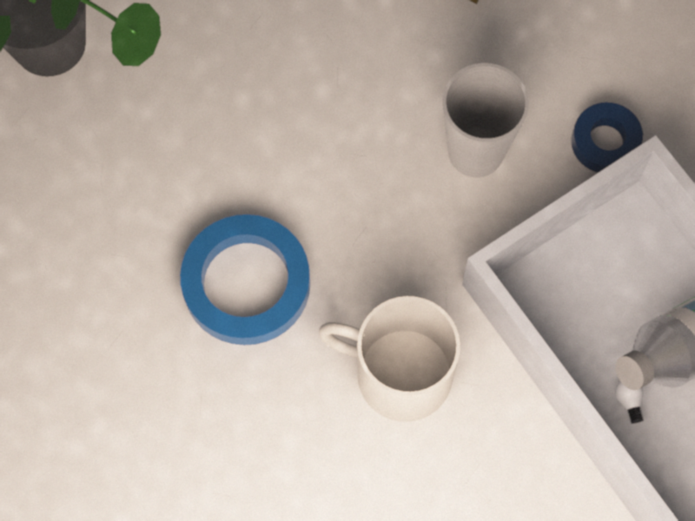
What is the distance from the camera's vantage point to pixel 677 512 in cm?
130.1

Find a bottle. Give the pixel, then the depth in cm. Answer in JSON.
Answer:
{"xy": [662, 351], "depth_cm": 125.1}

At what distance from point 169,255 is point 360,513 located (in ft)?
0.943

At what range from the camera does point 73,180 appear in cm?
140.2

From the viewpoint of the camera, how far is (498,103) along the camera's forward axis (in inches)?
53.64

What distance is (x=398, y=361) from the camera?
1.342 m

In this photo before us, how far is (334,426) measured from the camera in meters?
1.328

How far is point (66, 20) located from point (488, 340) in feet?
1.506

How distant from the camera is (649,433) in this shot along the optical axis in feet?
4.337

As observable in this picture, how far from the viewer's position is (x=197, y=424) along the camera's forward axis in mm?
1330

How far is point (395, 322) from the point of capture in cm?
132.1

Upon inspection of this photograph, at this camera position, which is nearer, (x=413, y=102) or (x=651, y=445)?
(x=651, y=445)

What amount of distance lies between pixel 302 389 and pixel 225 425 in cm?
7.4

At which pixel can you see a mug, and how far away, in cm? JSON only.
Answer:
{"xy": [401, 356], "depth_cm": 134.4}

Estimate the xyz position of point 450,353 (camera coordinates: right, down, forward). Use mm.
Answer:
(88, 80, 1309)

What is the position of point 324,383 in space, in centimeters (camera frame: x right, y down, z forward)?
(-2.0, 10.7, 134.1)

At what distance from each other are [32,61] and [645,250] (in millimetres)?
577

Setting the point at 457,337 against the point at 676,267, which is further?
the point at 676,267
